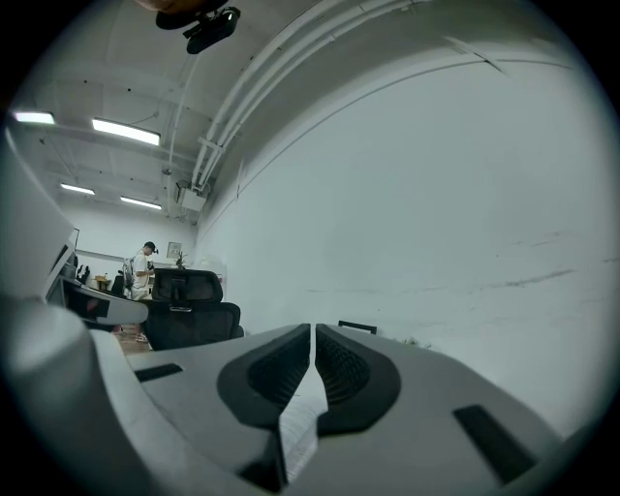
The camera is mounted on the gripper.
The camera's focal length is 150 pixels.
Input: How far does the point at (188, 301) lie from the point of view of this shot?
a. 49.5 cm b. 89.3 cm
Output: a
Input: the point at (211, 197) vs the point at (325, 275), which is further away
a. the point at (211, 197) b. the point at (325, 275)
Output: a
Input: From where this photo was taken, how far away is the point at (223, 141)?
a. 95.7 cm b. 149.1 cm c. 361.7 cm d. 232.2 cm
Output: b
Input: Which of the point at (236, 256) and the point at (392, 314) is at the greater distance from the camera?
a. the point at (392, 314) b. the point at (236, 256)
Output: b
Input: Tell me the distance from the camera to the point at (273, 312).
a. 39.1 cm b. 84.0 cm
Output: b
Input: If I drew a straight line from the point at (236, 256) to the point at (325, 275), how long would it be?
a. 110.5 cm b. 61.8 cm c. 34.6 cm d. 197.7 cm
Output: a
